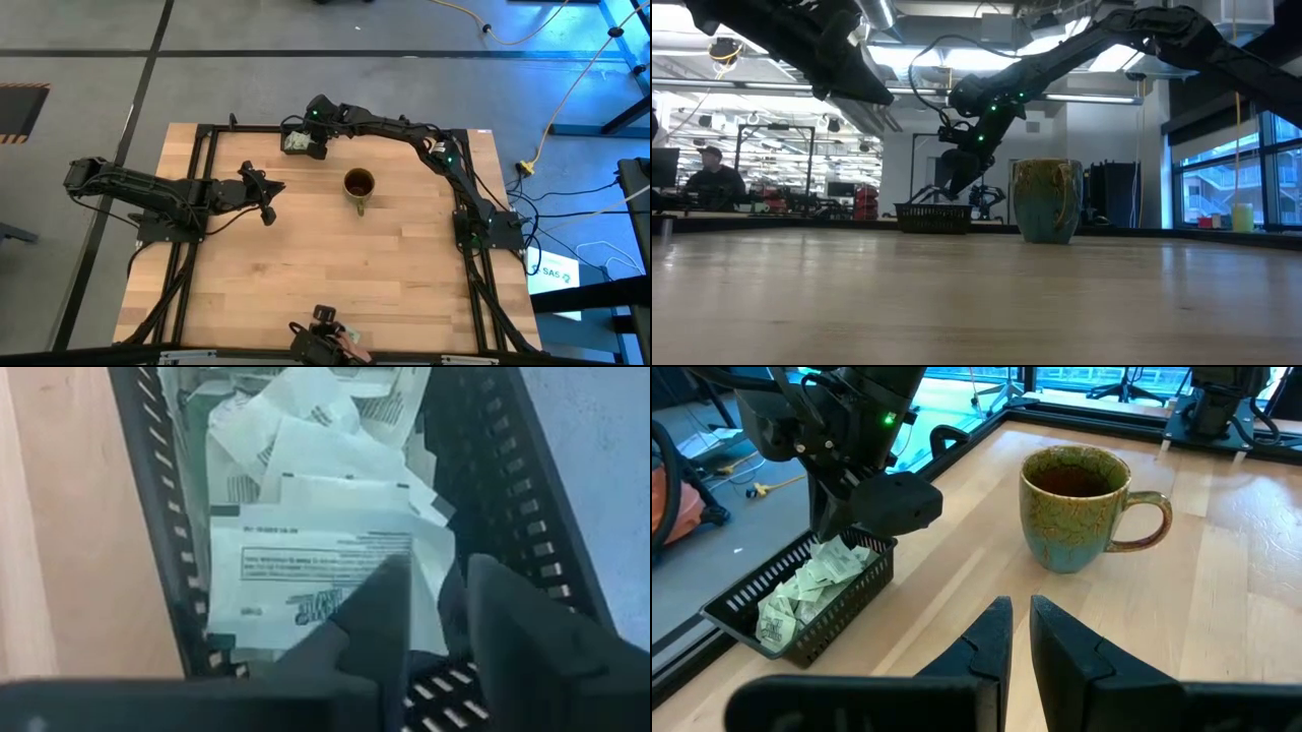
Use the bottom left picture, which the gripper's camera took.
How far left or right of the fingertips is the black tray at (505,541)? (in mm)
Looks like 29 millimeters right.

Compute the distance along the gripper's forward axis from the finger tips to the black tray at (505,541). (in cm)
Roughly 5.6 centimeters.

